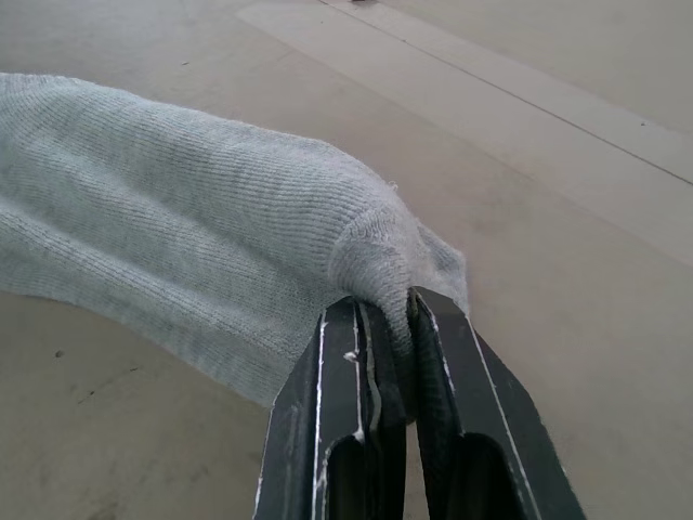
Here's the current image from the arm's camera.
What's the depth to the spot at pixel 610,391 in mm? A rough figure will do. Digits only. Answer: 118
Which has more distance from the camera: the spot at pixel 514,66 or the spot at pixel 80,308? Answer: spot at pixel 514,66
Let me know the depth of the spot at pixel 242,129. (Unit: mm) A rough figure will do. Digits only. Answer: 125
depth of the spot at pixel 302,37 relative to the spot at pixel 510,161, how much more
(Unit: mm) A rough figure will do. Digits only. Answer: 59
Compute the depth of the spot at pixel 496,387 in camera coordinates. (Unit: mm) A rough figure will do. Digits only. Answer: 64
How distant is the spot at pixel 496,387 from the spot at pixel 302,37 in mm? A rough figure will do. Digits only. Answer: 222
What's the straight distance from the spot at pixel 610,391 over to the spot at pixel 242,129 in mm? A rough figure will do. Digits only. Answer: 130
